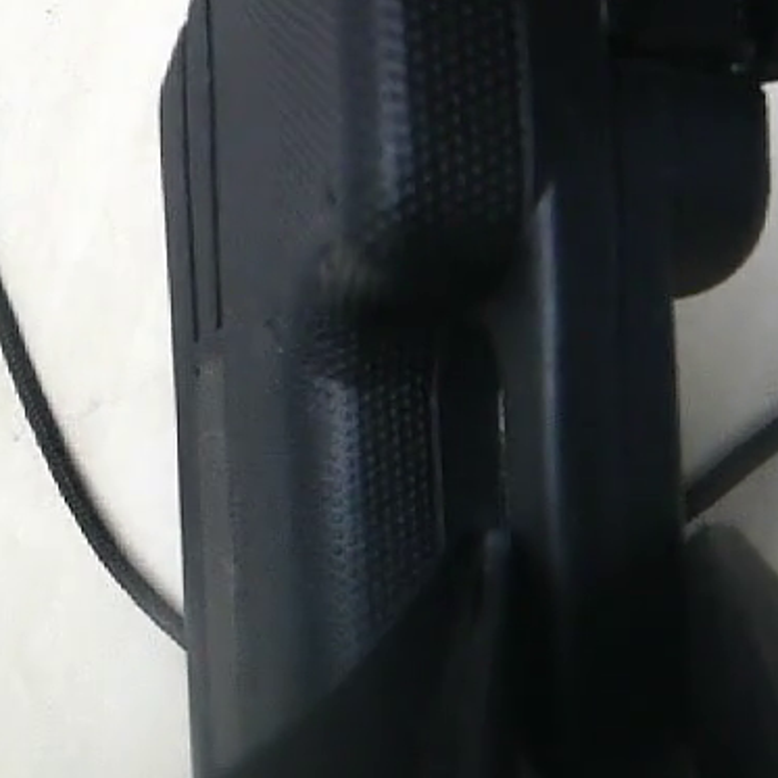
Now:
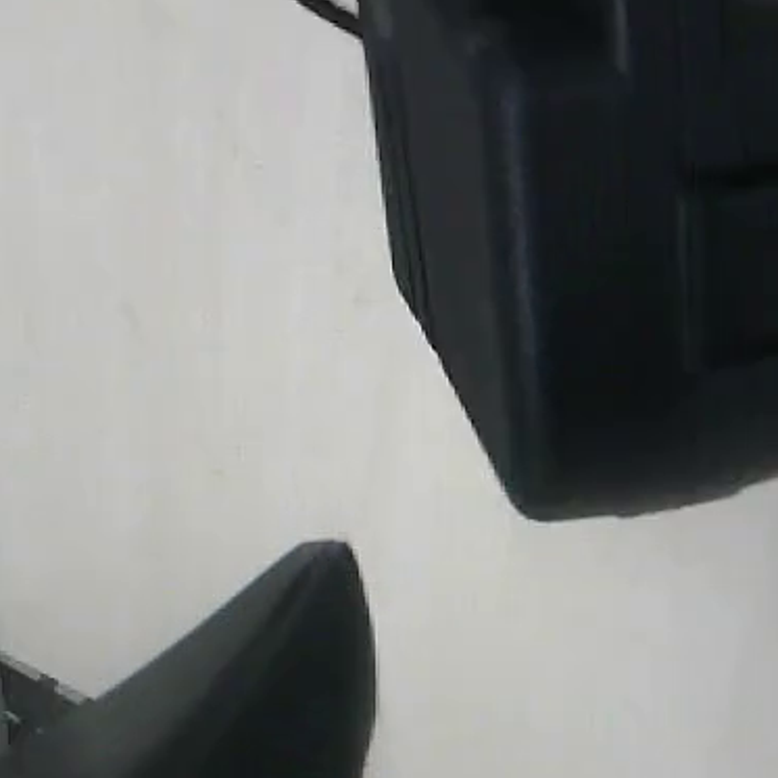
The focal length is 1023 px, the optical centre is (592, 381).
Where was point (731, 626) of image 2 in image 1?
out of view
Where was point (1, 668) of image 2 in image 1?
out of view
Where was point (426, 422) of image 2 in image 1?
out of view
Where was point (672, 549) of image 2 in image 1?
out of view
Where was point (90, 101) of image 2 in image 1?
out of view
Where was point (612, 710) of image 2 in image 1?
out of view
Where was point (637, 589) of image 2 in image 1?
out of view
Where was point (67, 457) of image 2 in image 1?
out of view
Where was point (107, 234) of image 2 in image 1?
out of view
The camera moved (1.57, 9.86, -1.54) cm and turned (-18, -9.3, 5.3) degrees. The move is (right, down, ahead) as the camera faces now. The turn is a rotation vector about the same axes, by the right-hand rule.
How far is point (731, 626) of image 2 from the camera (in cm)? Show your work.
In image 1: out of view, so can't triangulate
Depth by eye ≈ 38.6 cm
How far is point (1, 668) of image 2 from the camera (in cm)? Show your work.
In image 1: out of view, so can't triangulate
Depth by eye ≈ 63.8 cm
